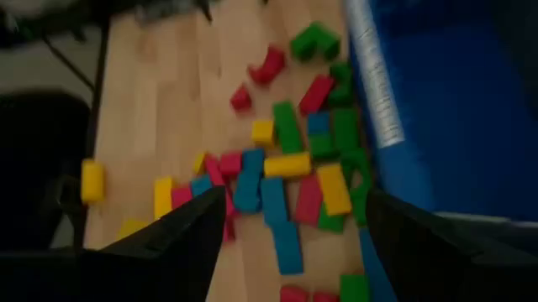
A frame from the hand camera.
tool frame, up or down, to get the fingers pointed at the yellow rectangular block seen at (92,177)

down

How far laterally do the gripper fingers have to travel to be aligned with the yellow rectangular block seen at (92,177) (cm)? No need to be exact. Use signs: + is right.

-29

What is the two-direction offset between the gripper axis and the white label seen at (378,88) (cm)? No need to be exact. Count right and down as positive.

6, -3

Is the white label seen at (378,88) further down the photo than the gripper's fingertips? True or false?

false

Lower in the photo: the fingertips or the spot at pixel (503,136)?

the fingertips

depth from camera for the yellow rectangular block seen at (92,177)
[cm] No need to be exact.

43

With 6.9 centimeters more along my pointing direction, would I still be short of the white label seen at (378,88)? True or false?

true

